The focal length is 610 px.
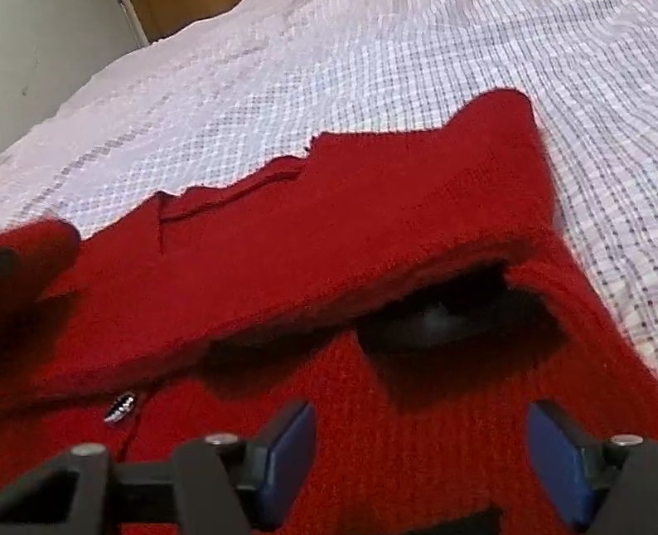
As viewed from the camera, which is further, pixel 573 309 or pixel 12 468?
pixel 12 468

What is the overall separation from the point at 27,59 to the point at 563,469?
2.999 m

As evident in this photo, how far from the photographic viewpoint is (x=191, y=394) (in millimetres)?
252

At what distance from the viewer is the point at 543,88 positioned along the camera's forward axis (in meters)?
0.372

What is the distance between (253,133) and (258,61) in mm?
305

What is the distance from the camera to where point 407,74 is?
484mm

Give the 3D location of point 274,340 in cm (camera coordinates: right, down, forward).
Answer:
(-2.2, 2.9, 24.9)

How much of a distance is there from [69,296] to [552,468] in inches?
12.51

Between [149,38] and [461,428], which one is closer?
[461,428]

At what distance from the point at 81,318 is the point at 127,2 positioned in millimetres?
3540

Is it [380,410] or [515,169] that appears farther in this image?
[515,169]

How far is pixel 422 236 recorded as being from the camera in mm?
243

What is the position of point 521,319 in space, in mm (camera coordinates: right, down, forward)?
(64, 18, 200)

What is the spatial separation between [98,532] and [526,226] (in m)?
0.190

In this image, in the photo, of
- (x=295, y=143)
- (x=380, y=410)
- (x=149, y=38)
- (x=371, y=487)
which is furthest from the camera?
(x=149, y=38)

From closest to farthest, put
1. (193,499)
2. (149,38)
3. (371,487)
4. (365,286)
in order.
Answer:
(193,499), (371,487), (365,286), (149,38)

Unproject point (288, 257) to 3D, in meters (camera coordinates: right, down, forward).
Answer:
(-0.019, -0.005, 0.285)

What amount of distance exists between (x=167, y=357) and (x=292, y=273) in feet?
0.218

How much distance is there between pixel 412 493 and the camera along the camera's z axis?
0.167m

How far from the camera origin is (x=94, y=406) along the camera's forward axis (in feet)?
0.912

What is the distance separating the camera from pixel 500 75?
0.420m

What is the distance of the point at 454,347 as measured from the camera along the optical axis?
20.8 cm

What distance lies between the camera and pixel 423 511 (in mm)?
160
